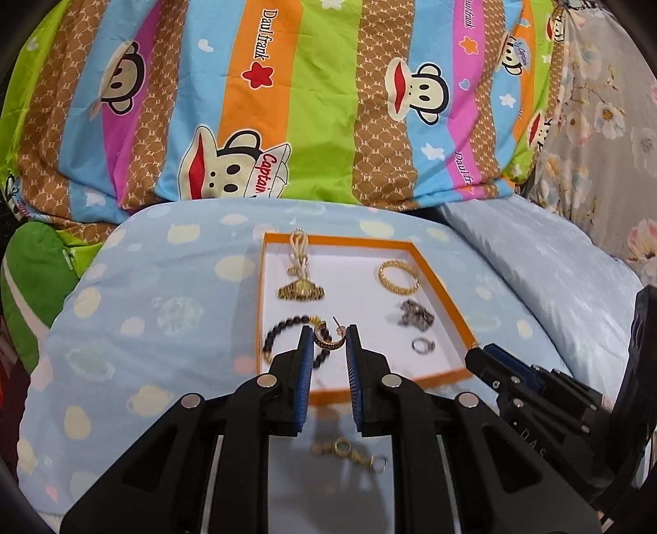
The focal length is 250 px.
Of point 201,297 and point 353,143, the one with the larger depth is point 353,143.
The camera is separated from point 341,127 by 18 in.
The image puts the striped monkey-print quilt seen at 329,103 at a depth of 17 in.
